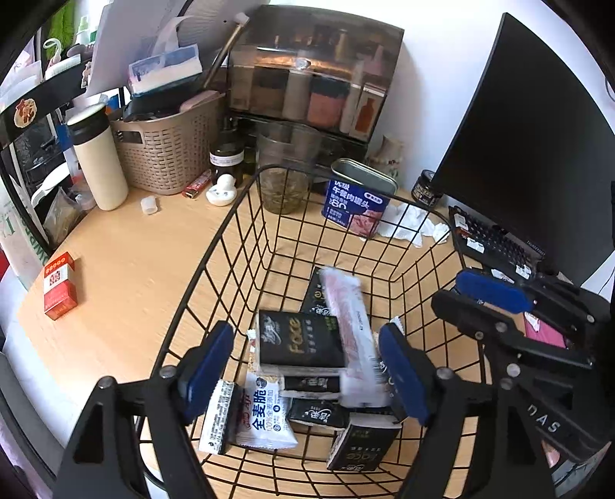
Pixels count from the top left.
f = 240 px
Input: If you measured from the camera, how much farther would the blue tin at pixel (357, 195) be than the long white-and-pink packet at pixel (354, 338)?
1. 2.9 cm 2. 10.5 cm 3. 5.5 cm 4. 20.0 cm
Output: 2
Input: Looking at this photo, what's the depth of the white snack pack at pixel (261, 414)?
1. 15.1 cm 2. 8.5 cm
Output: 1
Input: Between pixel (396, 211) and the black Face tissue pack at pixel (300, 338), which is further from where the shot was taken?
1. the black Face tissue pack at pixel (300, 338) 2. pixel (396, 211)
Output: 2
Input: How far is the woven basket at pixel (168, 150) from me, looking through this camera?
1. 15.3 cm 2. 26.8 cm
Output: 2
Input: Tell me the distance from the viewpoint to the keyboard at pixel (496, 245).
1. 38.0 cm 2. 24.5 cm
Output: 1
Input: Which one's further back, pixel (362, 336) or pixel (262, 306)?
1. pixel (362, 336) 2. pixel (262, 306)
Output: 2
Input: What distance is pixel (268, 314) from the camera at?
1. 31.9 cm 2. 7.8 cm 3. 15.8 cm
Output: 3
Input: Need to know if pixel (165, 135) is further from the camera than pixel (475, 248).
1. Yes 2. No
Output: 2
